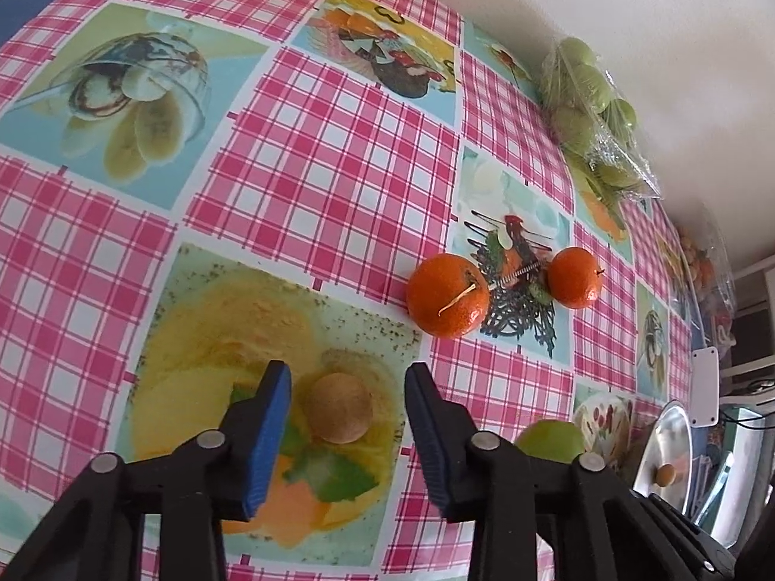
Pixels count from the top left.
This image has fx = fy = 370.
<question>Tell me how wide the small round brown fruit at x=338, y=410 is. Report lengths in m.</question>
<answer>My estimate is 0.024m.</answer>
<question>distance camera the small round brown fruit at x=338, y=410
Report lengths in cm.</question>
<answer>It's about 12.0cm away.</answer>
